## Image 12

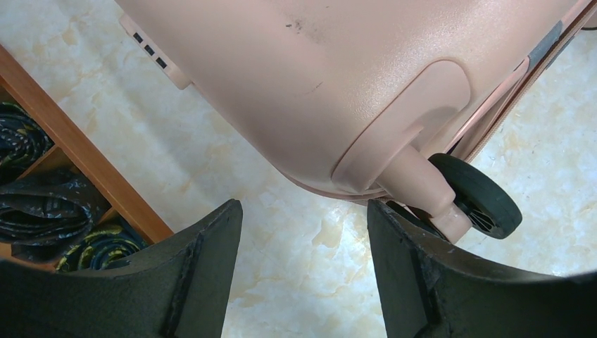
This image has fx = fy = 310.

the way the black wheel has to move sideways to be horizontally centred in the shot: left.
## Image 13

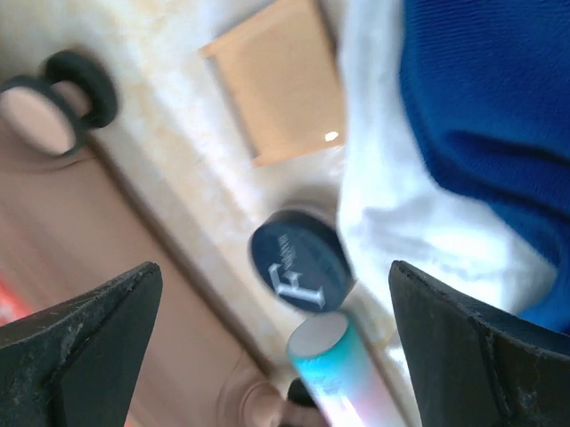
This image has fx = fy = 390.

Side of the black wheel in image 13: left.
